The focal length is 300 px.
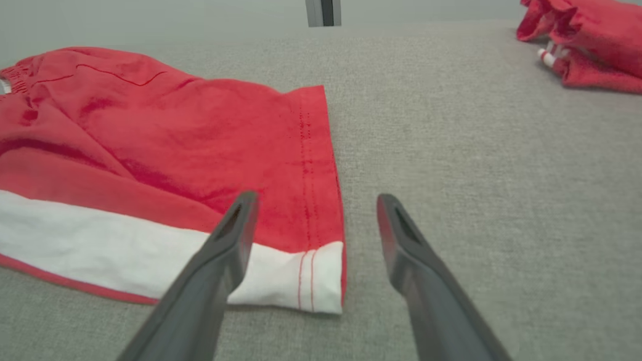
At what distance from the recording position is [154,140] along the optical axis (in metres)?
0.179

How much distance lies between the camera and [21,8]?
30.36 inches

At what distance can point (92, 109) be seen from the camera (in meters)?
0.207

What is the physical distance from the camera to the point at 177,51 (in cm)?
36.1

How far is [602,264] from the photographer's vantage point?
0.127 metres

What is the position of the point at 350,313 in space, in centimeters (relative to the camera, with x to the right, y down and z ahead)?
(1.2, 5.5, 12.5)

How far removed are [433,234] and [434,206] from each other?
17mm

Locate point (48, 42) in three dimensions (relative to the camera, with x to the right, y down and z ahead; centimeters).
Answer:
(-76.9, -38.9, 82.9)

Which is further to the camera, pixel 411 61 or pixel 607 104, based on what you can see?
pixel 411 61

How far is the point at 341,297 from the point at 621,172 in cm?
16.8

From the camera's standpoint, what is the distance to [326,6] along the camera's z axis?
27.92 inches

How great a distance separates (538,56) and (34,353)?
393 mm

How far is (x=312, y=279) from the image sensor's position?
12.1cm

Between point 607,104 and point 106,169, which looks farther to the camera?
point 607,104

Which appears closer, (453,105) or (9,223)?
(9,223)

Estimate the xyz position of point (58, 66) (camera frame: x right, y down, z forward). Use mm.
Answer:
(-215, -94, 242)

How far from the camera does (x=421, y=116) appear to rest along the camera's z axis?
0.671ft

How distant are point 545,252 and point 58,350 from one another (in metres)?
0.221

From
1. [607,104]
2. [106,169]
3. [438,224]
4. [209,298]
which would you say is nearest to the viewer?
[209,298]

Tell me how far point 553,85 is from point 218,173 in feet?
0.808

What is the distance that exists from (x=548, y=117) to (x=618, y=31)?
0.270 feet

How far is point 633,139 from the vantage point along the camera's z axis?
17.6 centimetres

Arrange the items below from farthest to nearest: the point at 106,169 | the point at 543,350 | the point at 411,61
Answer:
the point at 411,61 > the point at 106,169 > the point at 543,350
